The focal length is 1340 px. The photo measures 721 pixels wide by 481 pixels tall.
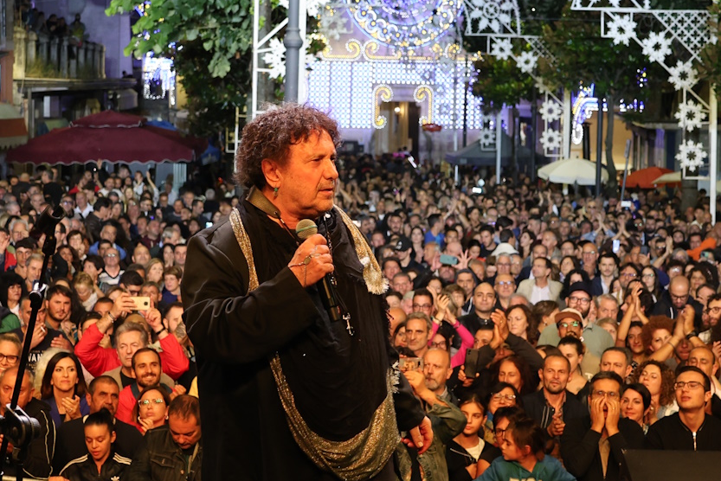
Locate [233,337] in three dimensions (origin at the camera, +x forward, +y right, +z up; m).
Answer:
(3.77, -0.36, -0.27)

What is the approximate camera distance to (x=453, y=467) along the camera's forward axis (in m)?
7.59

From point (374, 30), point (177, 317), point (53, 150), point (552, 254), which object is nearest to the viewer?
point (177, 317)

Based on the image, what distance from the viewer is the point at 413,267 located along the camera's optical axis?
1448cm

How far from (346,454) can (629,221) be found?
61.3 ft

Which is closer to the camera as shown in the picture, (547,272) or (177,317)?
(177,317)

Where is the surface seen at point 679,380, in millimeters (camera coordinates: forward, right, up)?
(7626, 1801, -790)

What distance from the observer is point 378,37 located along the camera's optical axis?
20576 mm

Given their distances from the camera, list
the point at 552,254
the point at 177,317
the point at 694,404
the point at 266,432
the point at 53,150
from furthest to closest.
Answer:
the point at 53,150, the point at 552,254, the point at 177,317, the point at 694,404, the point at 266,432

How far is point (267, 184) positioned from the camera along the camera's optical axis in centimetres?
407

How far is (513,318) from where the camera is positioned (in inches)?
412

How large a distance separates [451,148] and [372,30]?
4243cm

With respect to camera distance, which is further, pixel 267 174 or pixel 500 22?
pixel 500 22

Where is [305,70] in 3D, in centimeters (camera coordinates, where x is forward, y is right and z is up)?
(1545, -63, 197)

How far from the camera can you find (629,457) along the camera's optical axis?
6.17m

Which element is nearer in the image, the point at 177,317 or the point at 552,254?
the point at 177,317

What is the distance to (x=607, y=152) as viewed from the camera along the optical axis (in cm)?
3551

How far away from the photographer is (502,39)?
30.4 metres

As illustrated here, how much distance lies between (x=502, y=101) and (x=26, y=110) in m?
14.2

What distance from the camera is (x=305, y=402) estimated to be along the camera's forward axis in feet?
12.8

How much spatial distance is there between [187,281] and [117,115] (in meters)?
22.7

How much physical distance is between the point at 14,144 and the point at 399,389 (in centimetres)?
3009

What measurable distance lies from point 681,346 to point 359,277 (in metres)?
6.23
